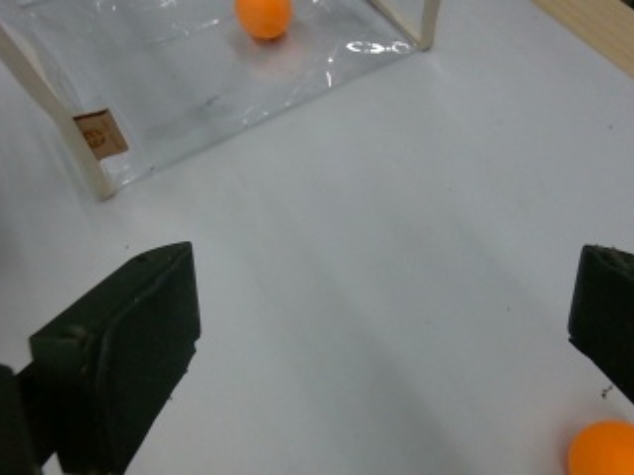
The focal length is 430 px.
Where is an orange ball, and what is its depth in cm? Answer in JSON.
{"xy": [268, 28], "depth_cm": 30.4}
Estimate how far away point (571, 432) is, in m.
0.20
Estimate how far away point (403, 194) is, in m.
0.26
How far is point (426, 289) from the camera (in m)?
0.23
